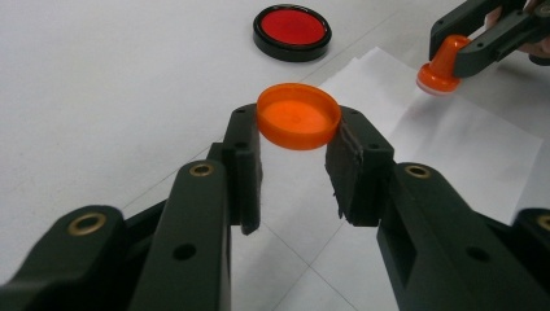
camera range to the surface at (384, 152):
0.083 meters.
the surface at (29, 84) distance from viewpoint:
0.192 meters.
less depth (the surface at (516, 114) vs the surface at (232, 132)):
The surface at (232, 132).
the surface at (61, 88) camera distance:
0.193 meters.
camera-to-surface at (459, 144) distance:
0.204 meters.
the surface at (350, 104) camera depth:
0.216 meters.
